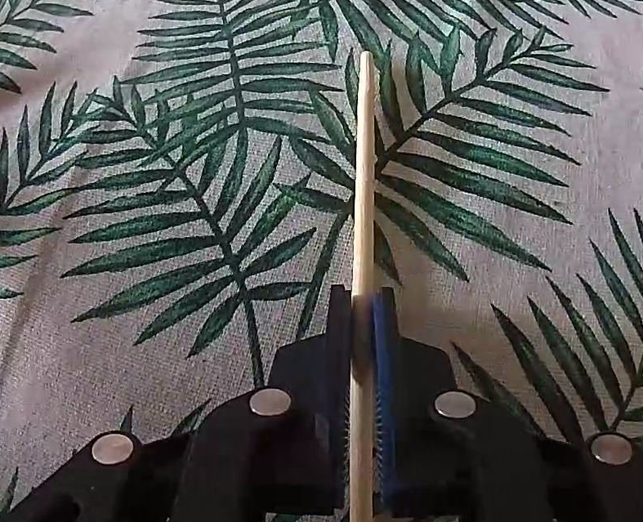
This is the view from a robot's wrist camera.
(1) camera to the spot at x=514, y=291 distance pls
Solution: Roughly 13.4 centimetres from the viewpoint.
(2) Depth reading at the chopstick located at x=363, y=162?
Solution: Around 14.4 centimetres.
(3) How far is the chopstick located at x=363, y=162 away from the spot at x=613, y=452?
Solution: Looks like 10.4 centimetres.
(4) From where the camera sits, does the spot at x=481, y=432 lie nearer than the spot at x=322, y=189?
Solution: Yes
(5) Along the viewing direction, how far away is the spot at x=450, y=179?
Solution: It's roughly 14.8 centimetres from the lens.
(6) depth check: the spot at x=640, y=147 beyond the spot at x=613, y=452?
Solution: Yes
